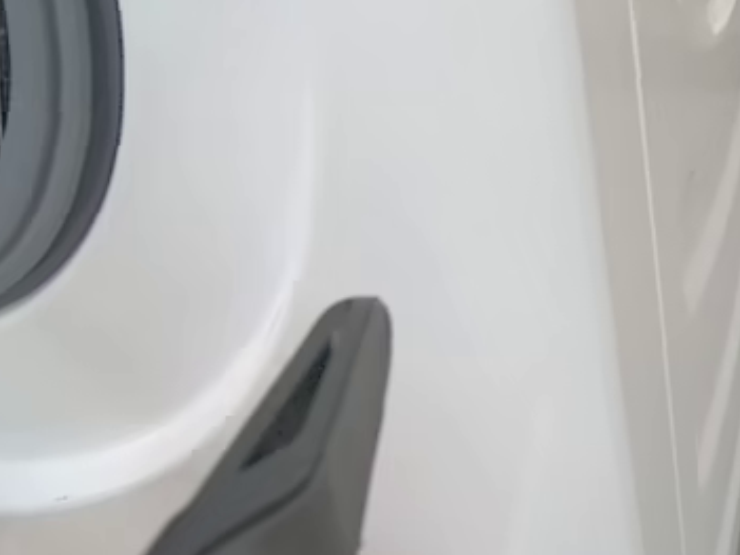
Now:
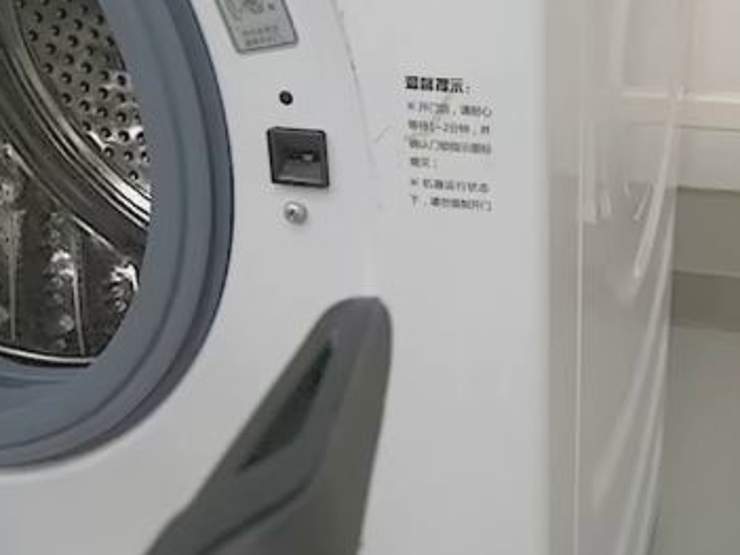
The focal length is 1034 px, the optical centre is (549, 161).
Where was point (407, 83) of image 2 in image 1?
out of view
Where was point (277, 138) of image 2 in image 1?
out of view
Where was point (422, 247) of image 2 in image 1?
out of view
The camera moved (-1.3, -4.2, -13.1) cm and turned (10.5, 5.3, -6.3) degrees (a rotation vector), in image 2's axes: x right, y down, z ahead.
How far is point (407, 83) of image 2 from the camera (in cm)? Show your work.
Match in image 1: out of view, so can't triangulate
Depth ≈ 33.1 cm
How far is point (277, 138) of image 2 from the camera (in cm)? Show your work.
Match in image 1: out of view, so can't triangulate
Depth ≈ 36.7 cm
